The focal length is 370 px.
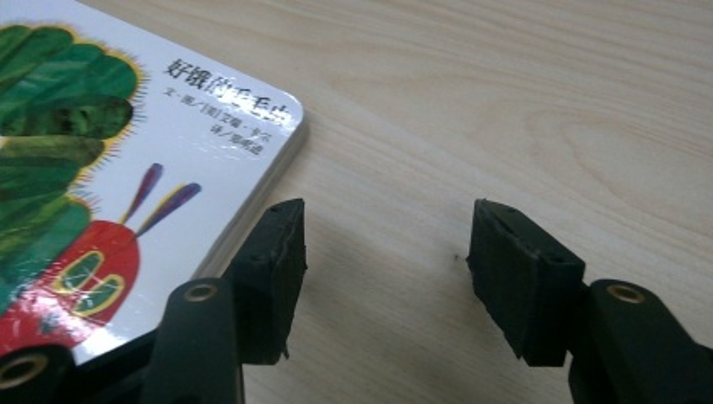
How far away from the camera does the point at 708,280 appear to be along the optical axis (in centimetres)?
10.6

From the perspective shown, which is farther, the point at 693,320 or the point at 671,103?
the point at 671,103

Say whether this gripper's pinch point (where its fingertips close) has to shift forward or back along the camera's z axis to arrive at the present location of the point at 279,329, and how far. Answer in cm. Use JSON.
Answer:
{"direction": "back", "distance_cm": 4.1}

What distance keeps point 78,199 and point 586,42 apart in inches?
7.63

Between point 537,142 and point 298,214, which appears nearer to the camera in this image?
point 298,214

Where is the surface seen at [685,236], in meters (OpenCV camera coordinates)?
(0.102, 0.011, 0.112)

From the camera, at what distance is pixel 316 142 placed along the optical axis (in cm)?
13.3

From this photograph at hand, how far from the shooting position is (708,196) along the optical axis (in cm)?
11.7

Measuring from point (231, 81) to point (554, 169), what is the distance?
0.117 metres

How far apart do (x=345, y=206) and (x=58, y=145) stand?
0.098 meters

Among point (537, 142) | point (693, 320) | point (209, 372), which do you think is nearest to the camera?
point (209, 372)

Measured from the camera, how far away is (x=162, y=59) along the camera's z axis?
0.442ft

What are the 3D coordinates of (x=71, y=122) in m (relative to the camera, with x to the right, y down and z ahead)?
(-0.097, -0.027, 0.124)

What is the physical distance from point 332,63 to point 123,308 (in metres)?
0.113

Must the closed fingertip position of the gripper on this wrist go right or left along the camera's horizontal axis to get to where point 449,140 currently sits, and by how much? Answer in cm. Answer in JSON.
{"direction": "right", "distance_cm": 2.5}

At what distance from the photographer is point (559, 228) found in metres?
0.115

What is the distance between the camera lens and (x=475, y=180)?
0.123 m

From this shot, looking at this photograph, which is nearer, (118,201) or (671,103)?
(118,201)

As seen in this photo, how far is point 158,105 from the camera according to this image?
0.414 ft

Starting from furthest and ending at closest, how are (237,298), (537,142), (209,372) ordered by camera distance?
(537,142) → (237,298) → (209,372)

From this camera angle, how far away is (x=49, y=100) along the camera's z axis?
12.8 centimetres

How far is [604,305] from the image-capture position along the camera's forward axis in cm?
6.0

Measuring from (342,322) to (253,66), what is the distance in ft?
0.355

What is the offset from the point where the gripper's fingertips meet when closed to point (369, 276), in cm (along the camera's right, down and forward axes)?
(-0.5, 1.6, -0.1)

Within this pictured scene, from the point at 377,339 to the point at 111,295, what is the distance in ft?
0.246

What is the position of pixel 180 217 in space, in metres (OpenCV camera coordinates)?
(-0.053, 0.005, 0.110)

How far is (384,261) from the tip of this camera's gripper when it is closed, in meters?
0.012
